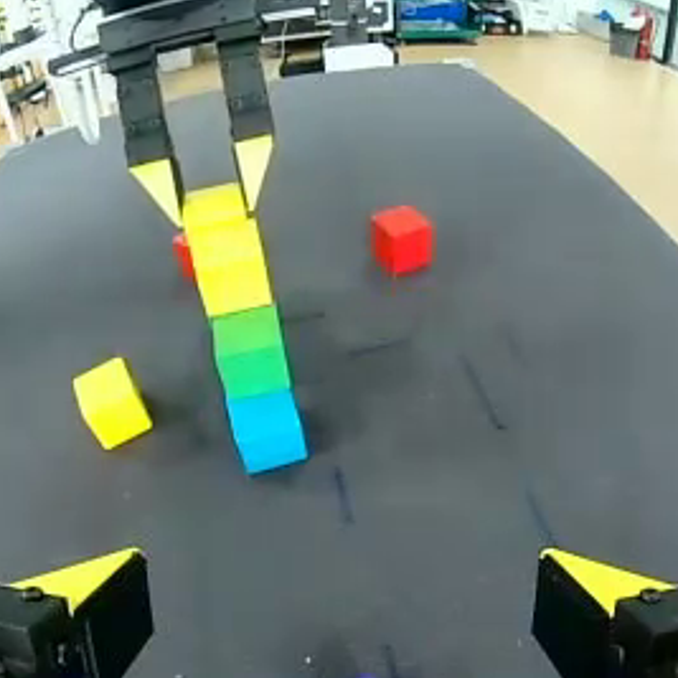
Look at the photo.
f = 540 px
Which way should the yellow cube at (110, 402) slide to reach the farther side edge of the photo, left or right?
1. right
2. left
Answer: 1. right
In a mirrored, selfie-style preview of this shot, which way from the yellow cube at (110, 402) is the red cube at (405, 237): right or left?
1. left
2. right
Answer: 1. left
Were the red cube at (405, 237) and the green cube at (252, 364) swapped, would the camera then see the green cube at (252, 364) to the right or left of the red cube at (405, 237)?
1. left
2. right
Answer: 2. right
